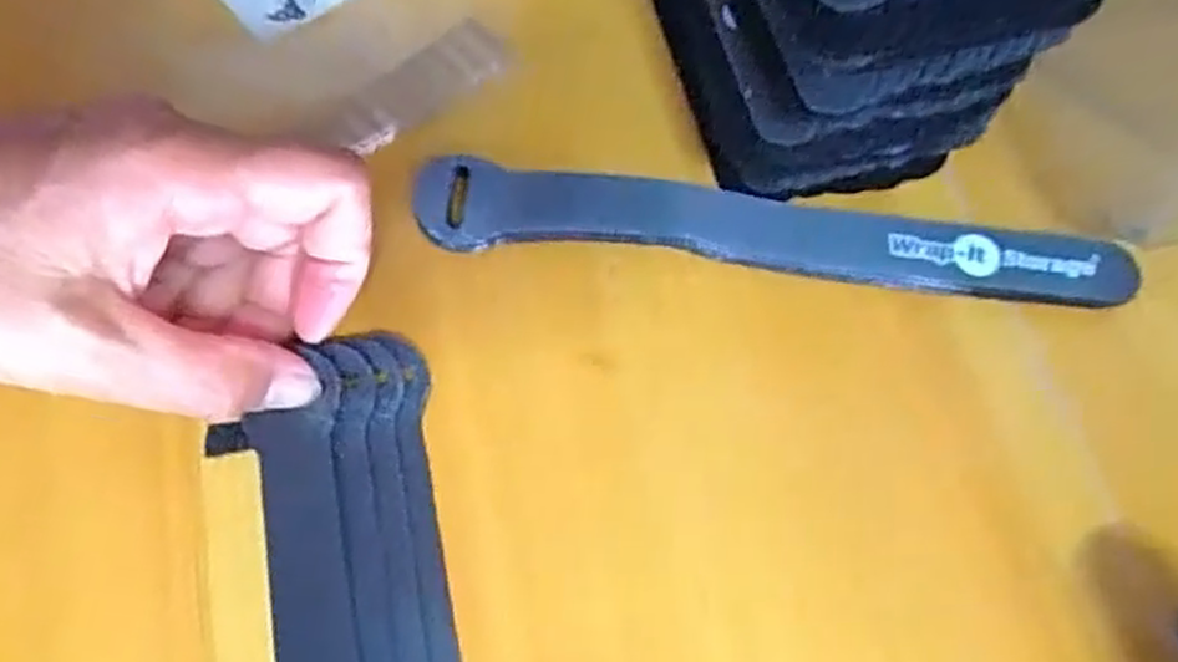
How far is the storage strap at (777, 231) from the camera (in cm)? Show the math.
Edges: (412, 199), (1137, 263)
True span ≈ 20.5 cm
Span in pixels = √((1137 - 412)² + (263 - 199)²) = 728 px
Focal length ≈ 990 px
Distance = focal length × true span / span in pixels = 990 × 20.5 / 728 = 27.9 cm
